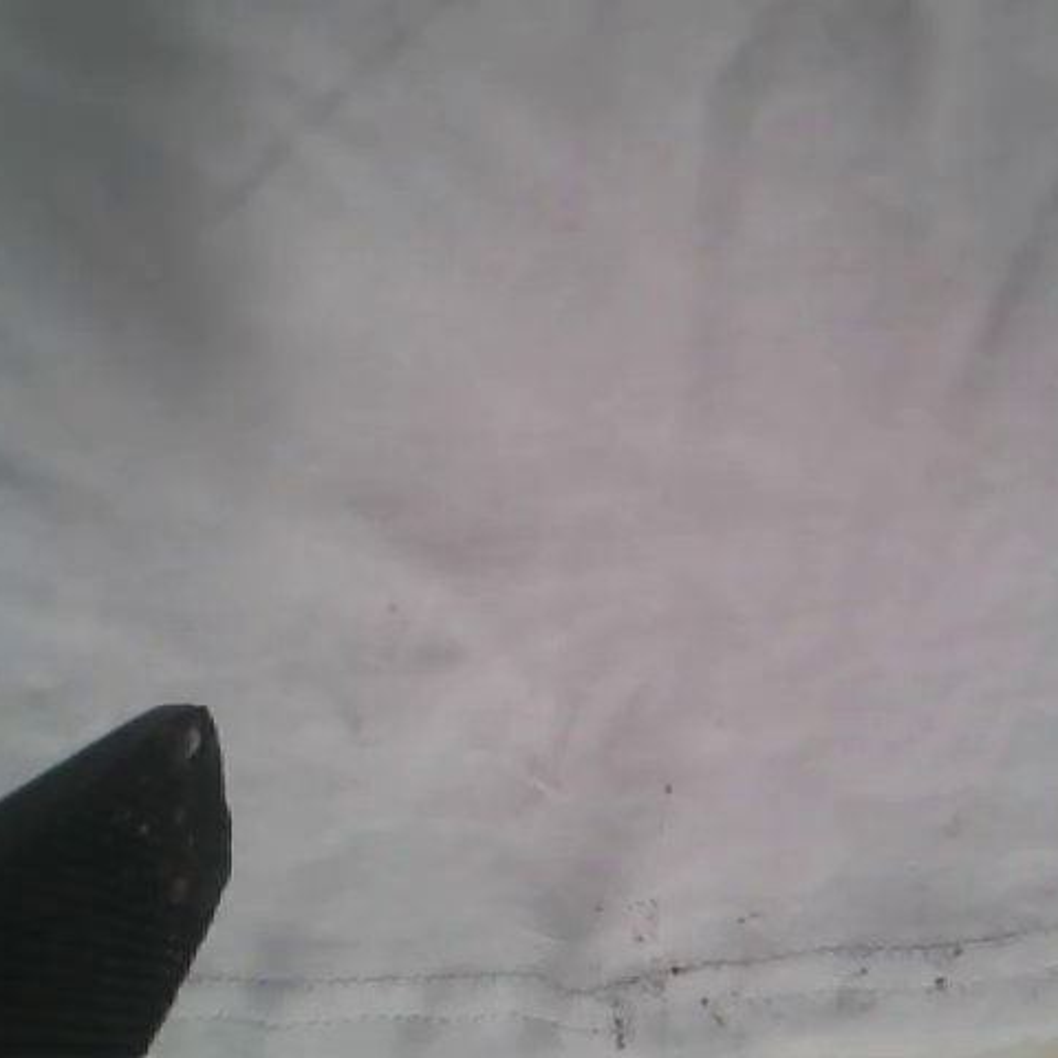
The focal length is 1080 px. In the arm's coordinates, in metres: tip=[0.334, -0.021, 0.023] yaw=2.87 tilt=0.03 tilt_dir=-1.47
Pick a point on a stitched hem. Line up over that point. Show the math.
Stitched hem: at (616, 975)
Spot straight below the gripper: (664, 640)
Gap right in the picture ≈ -0.006 m
Gap up in the picture ≈ -0.058 m
Picture right, in the arm's axes = (cos(yaw), sin(yaw)) = (cos(2.87), sin(2.87)) = (-0.963, 0.268)
Picture up, in the arm's axes = (-sin(yaw), cos(yaw)) = (-0.268, -0.963)
Move = gap right × picture right + gap up × picture up = -0.006 × (-0.963, 0.268) + (-0.058) × (-0.268, -0.963) = (0.021, 0.054) m
New position = tip + move = (0.334, -0.021) + (0.021, 0.054) = (0.355, 0.033) m
Distance to move = √(0.021² + 0.054²) = 0.058 m
Already lined up (within 0.02 m)? 0.058 ≥ 0.02, so no
